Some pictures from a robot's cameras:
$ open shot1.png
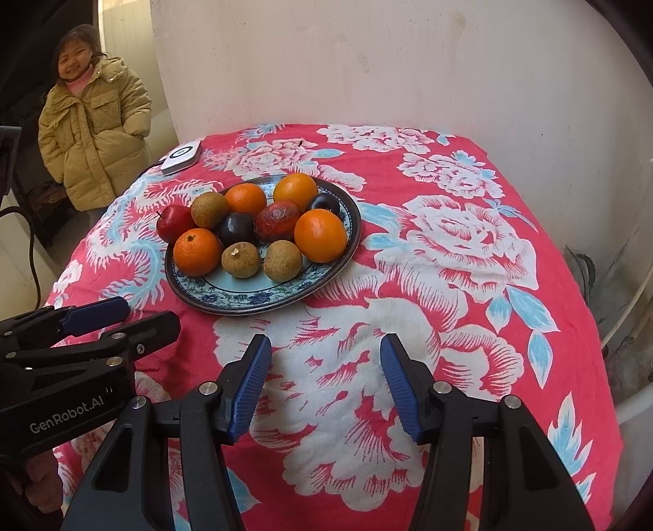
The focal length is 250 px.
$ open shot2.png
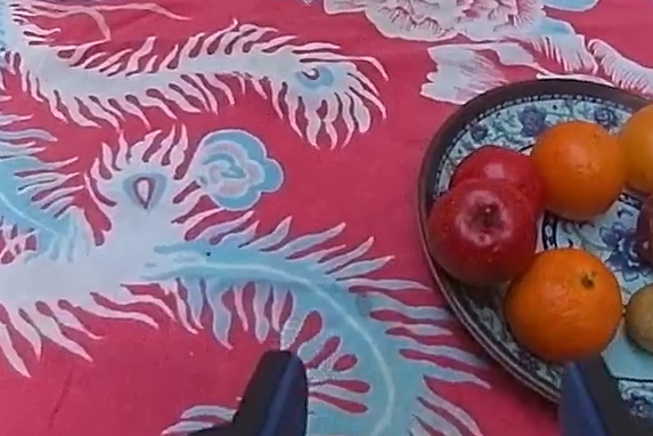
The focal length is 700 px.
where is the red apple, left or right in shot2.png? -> right
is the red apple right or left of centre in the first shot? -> left
